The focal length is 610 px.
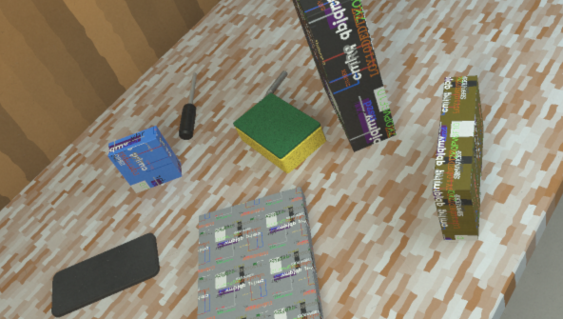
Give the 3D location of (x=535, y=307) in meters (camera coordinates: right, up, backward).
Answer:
(0.617, -0.358, -1.471)

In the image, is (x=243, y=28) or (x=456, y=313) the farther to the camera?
(x=243, y=28)

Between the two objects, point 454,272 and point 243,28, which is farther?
point 243,28

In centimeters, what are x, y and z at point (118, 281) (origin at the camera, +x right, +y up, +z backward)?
(-20.2, -15.1, -77.7)

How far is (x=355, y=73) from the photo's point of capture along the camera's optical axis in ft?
2.35

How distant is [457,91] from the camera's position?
69.0 centimetres

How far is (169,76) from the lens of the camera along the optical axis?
1.06m

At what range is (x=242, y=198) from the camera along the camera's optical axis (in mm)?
815

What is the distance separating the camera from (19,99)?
3.742 ft

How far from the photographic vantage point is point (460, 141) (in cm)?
64.1

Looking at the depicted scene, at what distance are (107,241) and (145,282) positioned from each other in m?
0.10

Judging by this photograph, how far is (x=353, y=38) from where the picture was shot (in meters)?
0.68

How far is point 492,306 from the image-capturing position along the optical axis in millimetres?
607

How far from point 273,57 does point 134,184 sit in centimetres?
30.7

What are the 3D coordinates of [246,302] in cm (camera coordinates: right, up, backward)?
(-3.8, -15.6, -67.9)

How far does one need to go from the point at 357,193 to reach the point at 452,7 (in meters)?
0.38

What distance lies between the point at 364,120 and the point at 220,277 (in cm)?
26.1

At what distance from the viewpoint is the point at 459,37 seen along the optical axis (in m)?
0.89

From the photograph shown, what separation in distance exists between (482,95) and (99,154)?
0.58m

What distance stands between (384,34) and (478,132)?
1.012 ft
